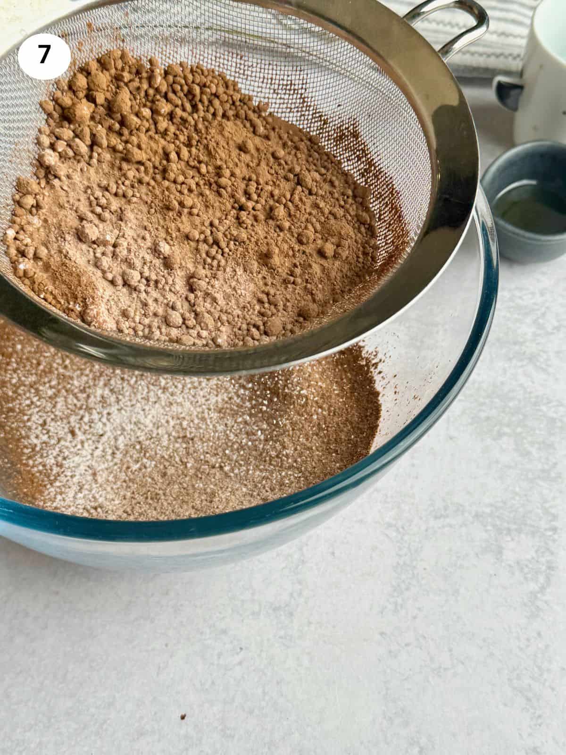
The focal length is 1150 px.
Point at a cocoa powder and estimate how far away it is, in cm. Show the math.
Position in the image: (187, 210)
Edge pixels: (36, 168), (388, 261)
Apparent span = sqrt((388 - 36)**2 + (261 - 168)**2) = 364 px
Real span ~ 14.5 cm
Depth = focal length * real span / apparent span = 1150 * 14.5 / 364 = 45.8 cm
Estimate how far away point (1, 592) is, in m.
0.447
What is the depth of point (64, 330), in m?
0.415
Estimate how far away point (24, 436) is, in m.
0.450
